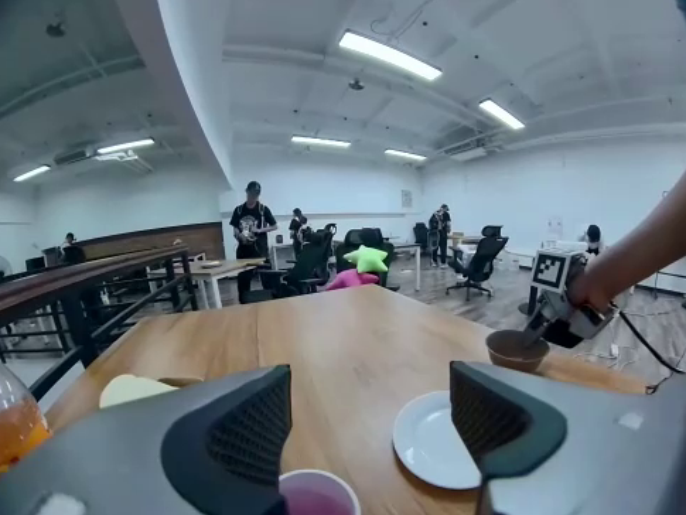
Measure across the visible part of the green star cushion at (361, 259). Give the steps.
Physical size ~ 30.6 cm
Opposite edges: (345, 259), (382, 259)
Apparent size = 382 - 345 = 37 px
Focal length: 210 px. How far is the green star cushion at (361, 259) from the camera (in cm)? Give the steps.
Depth = focal length * physical size / apparent size = 210 * 30.6 / 37 = 173.7 cm
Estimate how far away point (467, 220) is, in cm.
563.8
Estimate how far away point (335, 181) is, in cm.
586.2
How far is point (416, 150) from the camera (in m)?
5.497
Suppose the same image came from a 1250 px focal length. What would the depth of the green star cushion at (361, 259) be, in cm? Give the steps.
Depth = focal length * physical size / apparent size = 1250 * 30.6 / 37 = 1033.8 cm
